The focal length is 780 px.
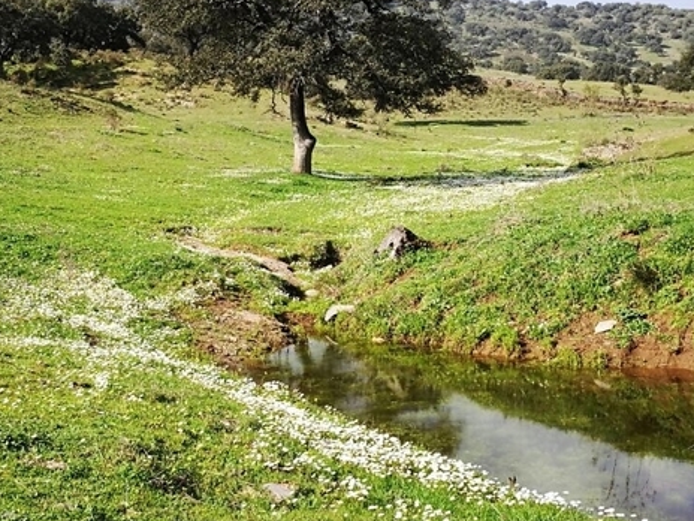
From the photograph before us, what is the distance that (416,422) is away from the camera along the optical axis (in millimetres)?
17193

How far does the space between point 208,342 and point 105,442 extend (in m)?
9.10

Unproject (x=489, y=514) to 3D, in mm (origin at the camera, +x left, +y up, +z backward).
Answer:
(-2162, -3878, -11964)

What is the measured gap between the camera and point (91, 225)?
32.0 metres

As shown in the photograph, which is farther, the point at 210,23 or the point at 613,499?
the point at 210,23

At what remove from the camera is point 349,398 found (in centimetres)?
1869

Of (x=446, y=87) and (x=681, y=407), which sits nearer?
(x=681, y=407)

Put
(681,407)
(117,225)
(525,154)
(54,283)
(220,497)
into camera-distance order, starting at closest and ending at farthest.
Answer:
(220,497), (681,407), (54,283), (117,225), (525,154)

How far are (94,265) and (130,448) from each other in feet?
51.3

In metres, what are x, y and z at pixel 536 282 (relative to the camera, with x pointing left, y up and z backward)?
(-5.54, -0.67, -23.55)

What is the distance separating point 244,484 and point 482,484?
4144mm

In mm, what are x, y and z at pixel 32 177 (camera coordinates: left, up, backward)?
(16953, 4449, -41312)

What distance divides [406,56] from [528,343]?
26.5m

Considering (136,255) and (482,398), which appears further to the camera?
(136,255)

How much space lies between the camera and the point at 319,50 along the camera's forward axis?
42.6 metres

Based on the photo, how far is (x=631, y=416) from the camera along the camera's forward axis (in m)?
17.8

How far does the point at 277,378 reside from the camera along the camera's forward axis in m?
19.9

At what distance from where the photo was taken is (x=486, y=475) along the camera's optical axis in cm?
1424

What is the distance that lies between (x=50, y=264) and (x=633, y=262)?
61.6 ft

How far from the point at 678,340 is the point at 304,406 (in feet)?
34.0

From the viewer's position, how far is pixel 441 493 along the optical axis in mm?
12616

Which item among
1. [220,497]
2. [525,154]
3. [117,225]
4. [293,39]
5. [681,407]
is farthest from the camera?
[525,154]

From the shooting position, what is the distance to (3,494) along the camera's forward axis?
402 inches
